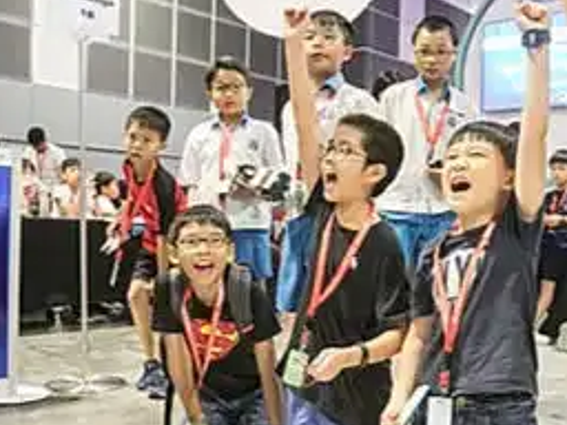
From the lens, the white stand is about 3.5 m away.
